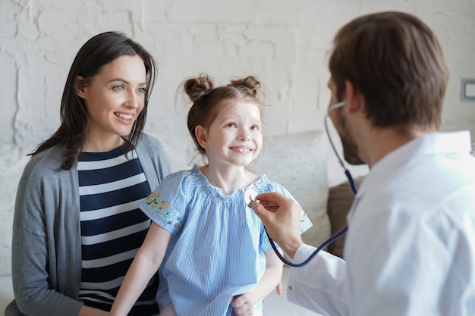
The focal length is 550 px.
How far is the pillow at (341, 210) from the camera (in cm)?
228.3
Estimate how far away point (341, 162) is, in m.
1.118
